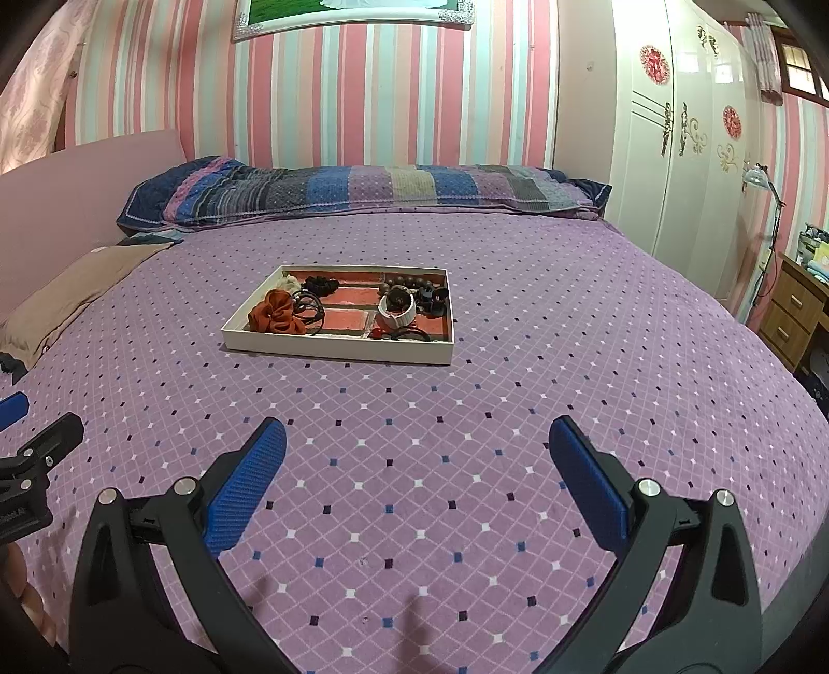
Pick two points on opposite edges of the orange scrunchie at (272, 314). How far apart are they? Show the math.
True span ~ 5.9 cm
Opposite edges: (276, 333), (279, 289)
Apparent span = sqrt((279 - 276)**2 + (333 - 289)**2) = 44 px
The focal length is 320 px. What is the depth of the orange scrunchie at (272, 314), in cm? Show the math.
Distance = focal length * true span / apparent span = 320 * 5.9 / 44 = 42.9 cm
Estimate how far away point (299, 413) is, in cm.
32.5
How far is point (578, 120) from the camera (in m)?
1.251
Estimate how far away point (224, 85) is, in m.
1.196
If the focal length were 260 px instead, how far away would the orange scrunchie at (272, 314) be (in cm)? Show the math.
Distance = focal length * true span / apparent span = 260 * 5.9 / 44 = 34.9 cm
